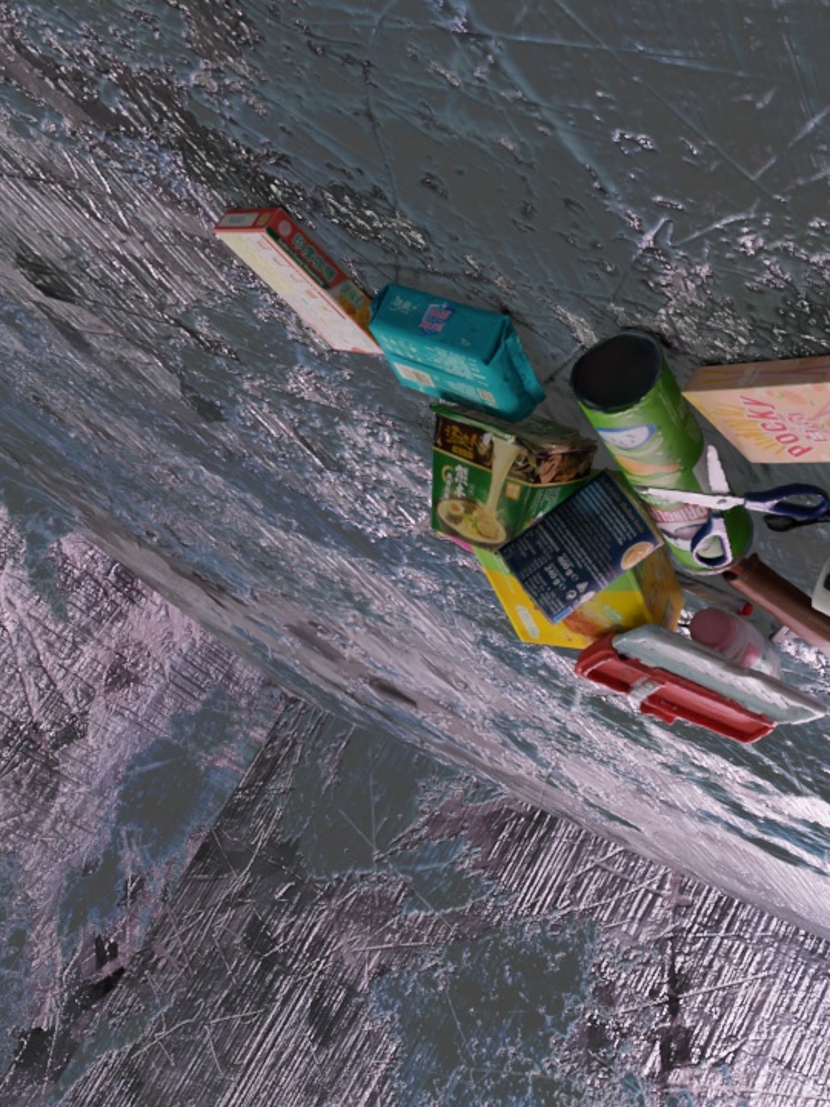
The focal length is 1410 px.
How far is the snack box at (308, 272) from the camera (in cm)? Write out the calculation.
Edge pixels: (235, 209), (382, 353)
Actual size ≈ 17.0 cm
Apparent size = √((382 − 235)² + (353 − 209)²) = 206 px
Depth = focal length × actual size ÷ apparent size = 1410 × 17.0 ÷ 206 = 116.4 cm
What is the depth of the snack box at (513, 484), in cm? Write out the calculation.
Edge pixels: (431, 470), (591, 470)
Actual size ≈ 13.2 cm
Apparent size = 591 − 431 = 160 px
Depth = focal length × actual size ÷ apparent size = 1410 × 13.2 ÷ 160 = 116.3 cm
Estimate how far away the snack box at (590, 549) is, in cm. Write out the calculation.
Edge pixels: (507, 617), (659, 536)
Actual size ≈ 15.8 cm
Apparent size = √((659 − 507)² + (617 − 536)²) = 172 px
Depth = focal length × actual size ÷ apparent size = 1410 × 15.8 ÷ 172 = 129.5 cm
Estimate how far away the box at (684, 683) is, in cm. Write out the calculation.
Edge pixels: (575, 667), (825, 712)
Actual size ≈ 23.7 cm
Apparent size = √((825 − 575)² + (712 − 667)²) = 254 px
Depth = focal length × actual size ÷ apparent size = 1410 × 23.7 ÷ 254 = 131.6 cm
